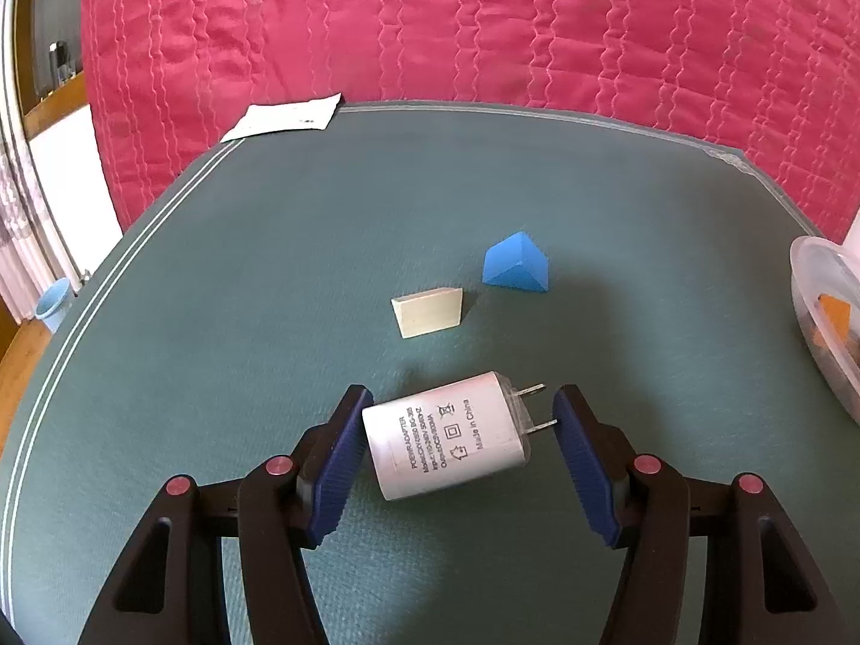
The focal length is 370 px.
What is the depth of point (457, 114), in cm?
41.8
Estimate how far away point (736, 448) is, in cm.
14.1
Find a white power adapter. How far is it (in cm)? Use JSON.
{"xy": [469, 429], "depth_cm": 10.1}
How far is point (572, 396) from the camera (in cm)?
11.0
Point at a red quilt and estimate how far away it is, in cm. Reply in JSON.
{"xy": [600, 25], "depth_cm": 38.0}
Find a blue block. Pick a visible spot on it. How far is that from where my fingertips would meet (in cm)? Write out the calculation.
Where the fingertips would meet: at (465, 390), depth ~ 13.1 cm
Blue block: at (516, 263), depth ~ 20.2 cm
Forward = object depth - fingertip depth = 20.2 - 13.1 = 7.1 cm
Right of the fingertips ~ 2.7 cm
Down from the fingertips ~ -5.1 cm
Total distance = sqrt(forward**2 + right**2 + down**2) = sqrt(7.1**2 + 2.7**2 + (-5.1)**2) = 9.1 cm
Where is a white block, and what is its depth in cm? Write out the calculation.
Pixel: (435, 309)
Edges: (396, 319), (461, 303)
Size in pixels = sqrt((461 - 396)**2 + (319 - 303)**2) = 67 px
Real size ~ 3.2 cm
Depth = focal length * real size / size in pixels = 370 * 3.2 / 67 = 17.7 cm
